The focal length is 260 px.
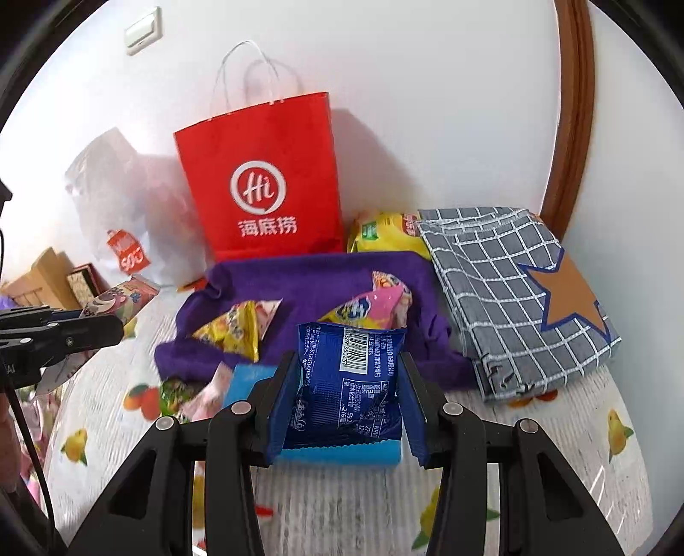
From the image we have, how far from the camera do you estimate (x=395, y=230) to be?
431mm

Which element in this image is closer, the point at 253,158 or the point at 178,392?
the point at 178,392

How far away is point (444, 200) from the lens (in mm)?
469

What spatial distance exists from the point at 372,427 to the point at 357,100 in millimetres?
439

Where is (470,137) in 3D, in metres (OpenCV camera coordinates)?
(0.221, -0.278, 0.380)

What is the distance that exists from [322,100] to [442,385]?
13.67 inches

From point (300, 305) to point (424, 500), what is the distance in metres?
0.291

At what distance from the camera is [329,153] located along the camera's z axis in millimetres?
302

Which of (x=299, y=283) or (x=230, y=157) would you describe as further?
(x=299, y=283)

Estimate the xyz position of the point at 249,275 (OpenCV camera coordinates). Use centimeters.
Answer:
(-16.4, -2.6, 41.4)

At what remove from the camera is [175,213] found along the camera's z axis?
1.221 ft

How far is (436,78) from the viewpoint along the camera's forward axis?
310 mm

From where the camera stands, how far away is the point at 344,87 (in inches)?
12.93

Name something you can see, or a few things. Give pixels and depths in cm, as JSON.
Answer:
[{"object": "blue foil packet", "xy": [349, 377], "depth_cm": 10.7}]

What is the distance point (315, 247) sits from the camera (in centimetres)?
40.6

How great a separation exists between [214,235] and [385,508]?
443 mm

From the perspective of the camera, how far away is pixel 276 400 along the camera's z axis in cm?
8.1

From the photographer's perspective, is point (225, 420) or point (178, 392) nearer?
point (225, 420)
